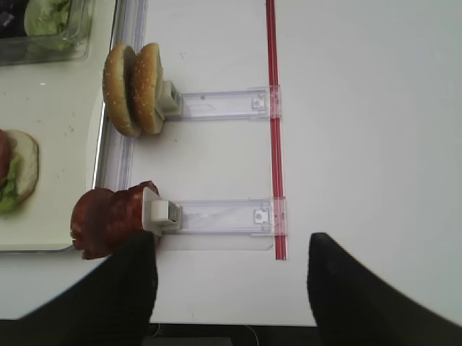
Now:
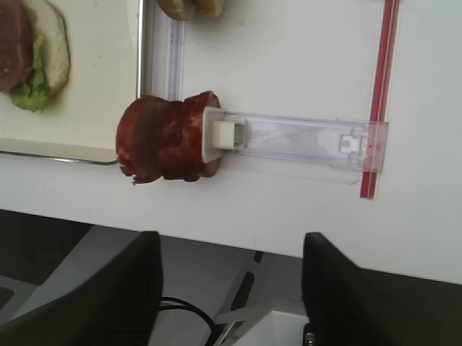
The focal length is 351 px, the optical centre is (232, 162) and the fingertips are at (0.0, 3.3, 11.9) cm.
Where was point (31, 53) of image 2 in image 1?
[7, 168]
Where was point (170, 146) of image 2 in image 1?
[116, 221]
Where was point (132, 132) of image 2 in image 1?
[85, 210]
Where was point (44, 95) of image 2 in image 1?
[12, 200]
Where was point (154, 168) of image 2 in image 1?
[103, 244]
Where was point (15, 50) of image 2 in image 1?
out of view
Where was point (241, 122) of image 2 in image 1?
[176, 205]
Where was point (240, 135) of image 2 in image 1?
[175, 214]
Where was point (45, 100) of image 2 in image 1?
[12, 204]
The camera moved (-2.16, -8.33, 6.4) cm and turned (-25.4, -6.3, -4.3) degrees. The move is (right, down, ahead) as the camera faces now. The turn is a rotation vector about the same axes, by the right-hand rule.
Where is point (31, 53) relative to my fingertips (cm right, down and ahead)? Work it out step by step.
In image 1: (7, 168)
Lens distortion: small
With the camera's turn undone = (7, 168) rotated by (25.4, 6.3, 4.3) degrees = (45, -9)
Disparity in y = -9 − 53 = -62 px
Pixels from centre = -9 − 162 = -171 px
Depth = (focal length × move down − pixels from centre × move ahead) ÷ disparity = (351 × (-8.33) − (-171) × 6.4) ÷ (-62) = (-2923.83 − (-1094.4)) ÷ (-62) = -1829.43 ÷ (-62) = 29.5 cm
Right of the camera ≈ -16.7 cm
Down from the camera ≈ -9.0 cm
Offset = (right, down, depth) − fingertips = (-16.7, -9.0, 29.5) − (0.0, 3.3, 11.9) = (-16.7, -12.3, 17.6) cm
Between the fingers? no
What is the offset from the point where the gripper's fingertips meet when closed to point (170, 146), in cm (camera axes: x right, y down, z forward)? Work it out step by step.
In image 1: (116, 221)
Lens distortion: small
With the camera's turn undone = (116, 221) rotated by (25.4, 6.3, 4.3) degrees = (157, 55)
Disparity in y = 55 − 146 = -91 px
Pixels from centre = 55 − 162 = -107 px
Depth = (focal length × move down − pixels from centre × move ahead) ÷ disparity = (351 × (-8.33) − (-107) × 6.4) ÷ (-91) = (-2923.83 − (-684.8)) ÷ (-91) = -2239.03 ÷ (-91) = 24.6 cm
Right of the camera = (x − centre x) × depth ÷ focal length = (170 − 232) × 24.6 ÷ 351 = -4.3 cm
Down from the camera = (y − centre y) × depth ÷ focal length = (146 − 162) × 24.6 ÷ 351 = -1.1 cm
Offset = (right, down, depth) − fingertips = (-4.3, -1.1, 24.6) − (0.0, 3.3, 11.9) = (-4.3, -4.4, 12.7) cm
Between the fingers? no
